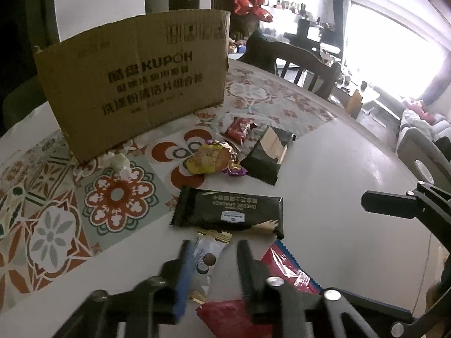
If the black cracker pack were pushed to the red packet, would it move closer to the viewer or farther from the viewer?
closer
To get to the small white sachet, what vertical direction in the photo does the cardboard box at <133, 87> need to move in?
down
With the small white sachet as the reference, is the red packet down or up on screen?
down
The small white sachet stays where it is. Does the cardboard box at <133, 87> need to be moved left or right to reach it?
right
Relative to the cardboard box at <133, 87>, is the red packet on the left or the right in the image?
right
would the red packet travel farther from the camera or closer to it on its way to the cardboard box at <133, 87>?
farther
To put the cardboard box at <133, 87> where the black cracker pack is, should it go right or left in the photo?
right
